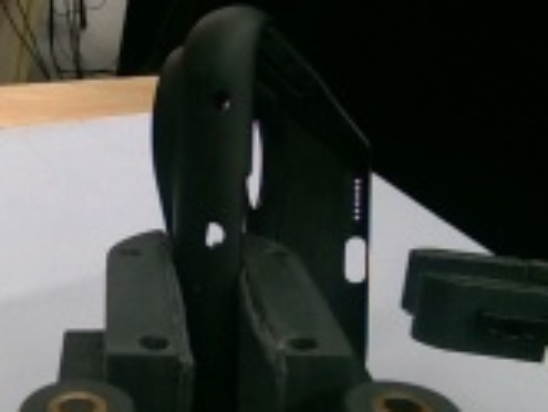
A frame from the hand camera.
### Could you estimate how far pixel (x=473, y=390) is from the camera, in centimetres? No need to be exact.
40 cm

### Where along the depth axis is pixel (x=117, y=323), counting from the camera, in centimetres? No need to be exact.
8 cm

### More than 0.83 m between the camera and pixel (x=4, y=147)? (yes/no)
no

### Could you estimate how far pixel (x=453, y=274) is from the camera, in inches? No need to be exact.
11 in

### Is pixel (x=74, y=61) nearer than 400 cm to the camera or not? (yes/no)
yes

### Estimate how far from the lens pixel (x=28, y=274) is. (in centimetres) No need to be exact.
35 cm

